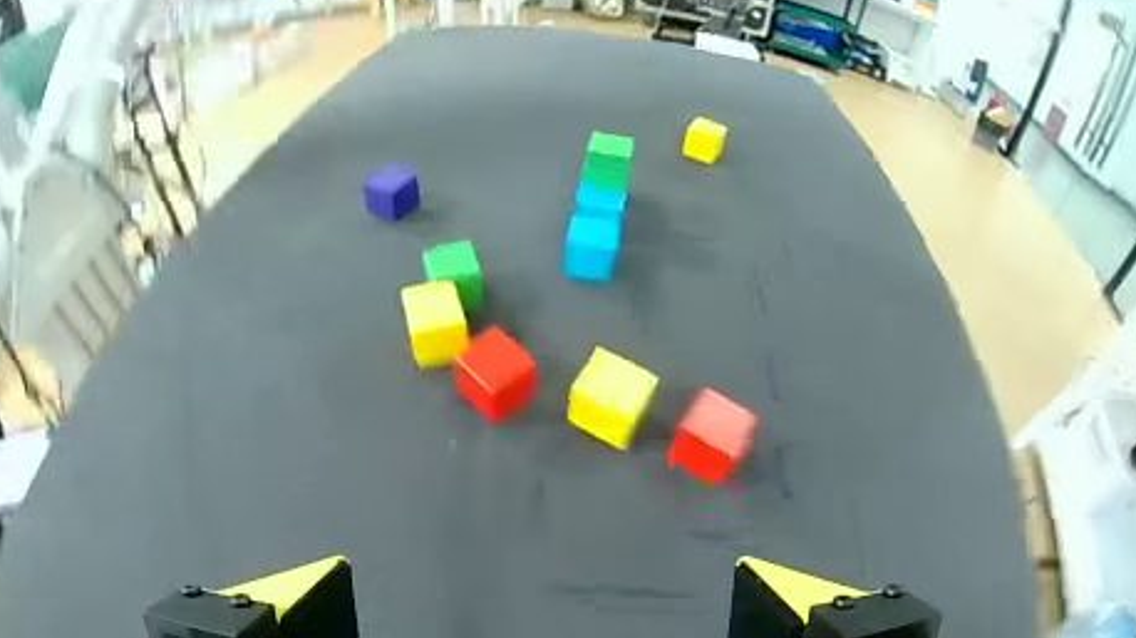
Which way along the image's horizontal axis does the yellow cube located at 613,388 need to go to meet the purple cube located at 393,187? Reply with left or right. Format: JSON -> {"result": "left"}
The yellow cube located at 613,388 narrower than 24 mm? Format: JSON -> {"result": false}
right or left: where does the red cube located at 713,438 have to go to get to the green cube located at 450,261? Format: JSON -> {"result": "left"}
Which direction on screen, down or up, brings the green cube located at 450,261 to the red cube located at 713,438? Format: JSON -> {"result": "down"}
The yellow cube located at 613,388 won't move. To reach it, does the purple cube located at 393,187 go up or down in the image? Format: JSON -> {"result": "down"}
